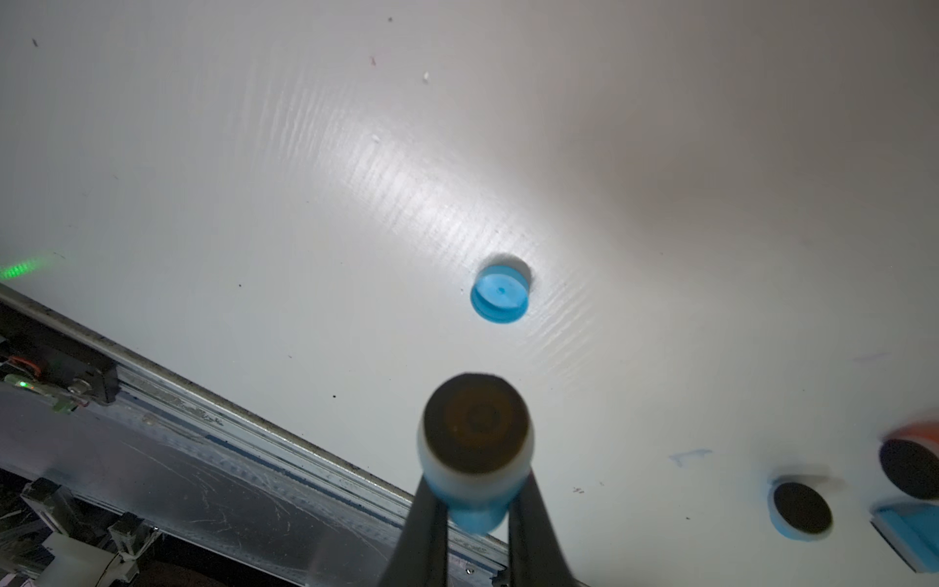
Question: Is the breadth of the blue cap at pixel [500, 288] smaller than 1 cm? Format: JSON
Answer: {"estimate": false}

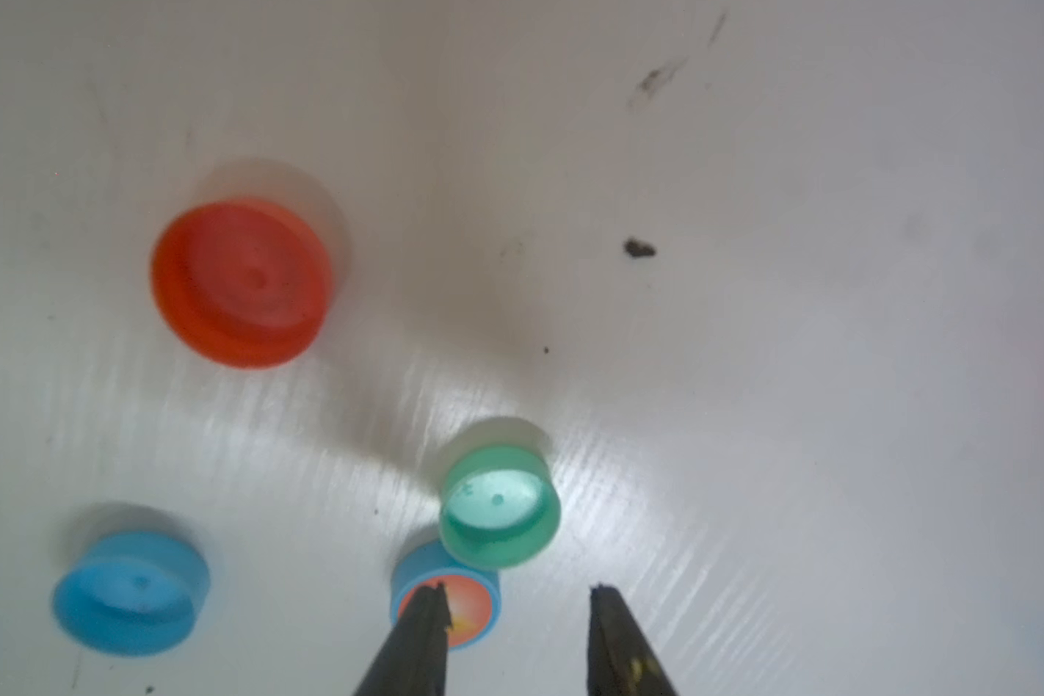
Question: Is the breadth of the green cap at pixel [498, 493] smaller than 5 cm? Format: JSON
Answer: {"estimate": true}

